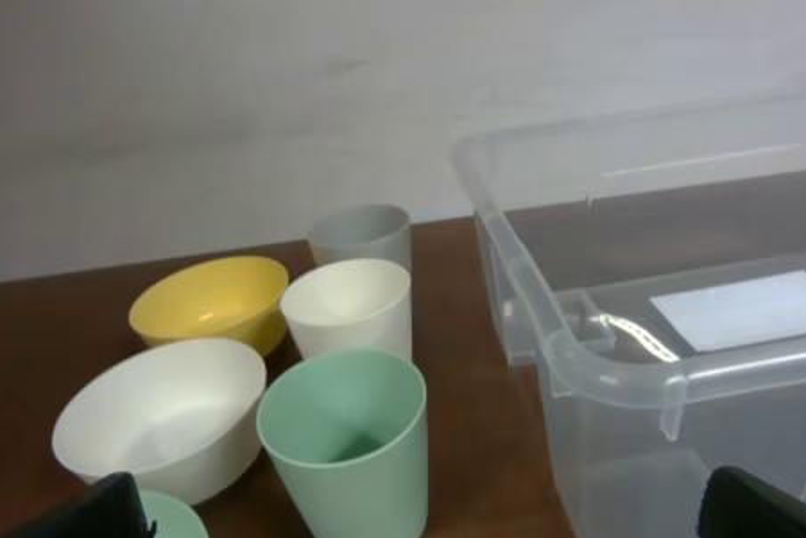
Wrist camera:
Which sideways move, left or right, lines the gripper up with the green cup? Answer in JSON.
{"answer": "left"}
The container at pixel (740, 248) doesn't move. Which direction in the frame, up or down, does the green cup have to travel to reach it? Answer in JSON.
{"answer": "up"}
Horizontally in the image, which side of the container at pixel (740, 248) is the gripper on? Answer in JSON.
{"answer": "left"}
